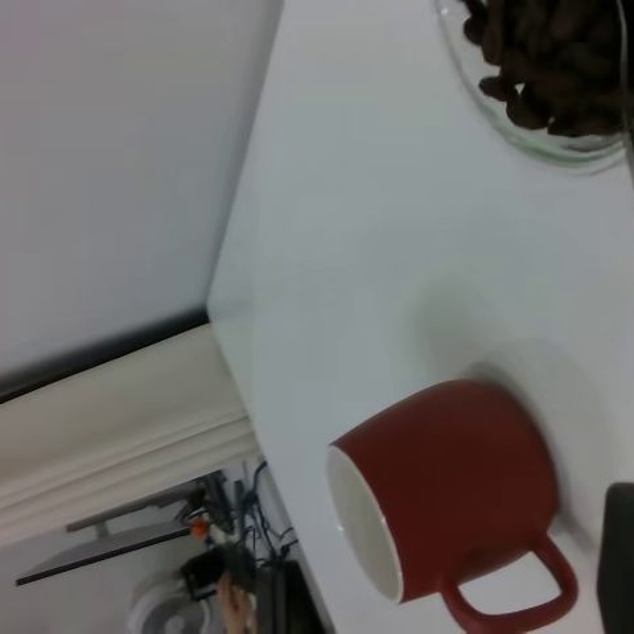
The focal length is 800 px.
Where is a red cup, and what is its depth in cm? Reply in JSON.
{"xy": [444, 482], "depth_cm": 34.9}
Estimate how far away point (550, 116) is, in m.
0.179
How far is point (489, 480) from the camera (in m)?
0.356
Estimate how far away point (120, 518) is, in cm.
207.1
